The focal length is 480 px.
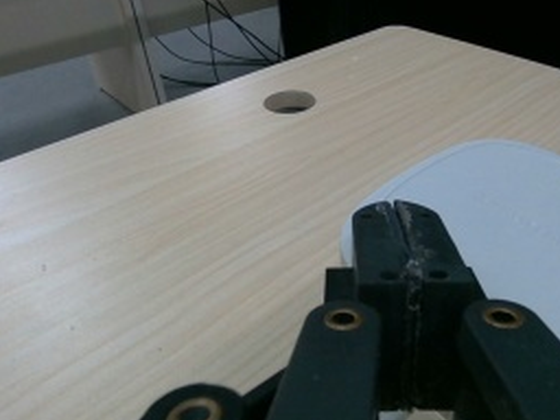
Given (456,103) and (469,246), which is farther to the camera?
(456,103)

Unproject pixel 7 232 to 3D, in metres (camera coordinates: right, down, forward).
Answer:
(-0.172, 0.015, 0.335)

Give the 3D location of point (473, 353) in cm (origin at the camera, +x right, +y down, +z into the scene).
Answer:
(2.8, 2.1, 6.5)

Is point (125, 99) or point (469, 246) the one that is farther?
point (125, 99)

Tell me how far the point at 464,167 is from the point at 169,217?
0.229m

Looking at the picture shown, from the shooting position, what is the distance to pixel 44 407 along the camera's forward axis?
229 mm

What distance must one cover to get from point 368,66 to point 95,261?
348mm

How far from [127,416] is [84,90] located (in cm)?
228.1

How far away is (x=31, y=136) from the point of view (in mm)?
1961

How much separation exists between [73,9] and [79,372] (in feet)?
4.953

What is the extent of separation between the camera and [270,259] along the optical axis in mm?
288

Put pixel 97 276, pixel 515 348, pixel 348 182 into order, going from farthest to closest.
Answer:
pixel 348 182 → pixel 97 276 → pixel 515 348

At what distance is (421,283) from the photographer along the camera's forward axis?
0.079 metres

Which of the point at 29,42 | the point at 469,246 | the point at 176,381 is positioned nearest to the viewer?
the point at 469,246

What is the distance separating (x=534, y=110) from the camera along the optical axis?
15.79 inches

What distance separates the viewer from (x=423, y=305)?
0.079 m

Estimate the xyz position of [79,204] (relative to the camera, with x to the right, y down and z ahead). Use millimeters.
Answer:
(-136, -4, 353)

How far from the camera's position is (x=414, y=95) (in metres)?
0.445

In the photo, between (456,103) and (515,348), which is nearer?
(515,348)

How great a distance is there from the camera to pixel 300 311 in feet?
0.830

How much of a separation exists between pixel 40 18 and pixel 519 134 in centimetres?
149.0

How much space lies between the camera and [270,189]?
0.345 meters
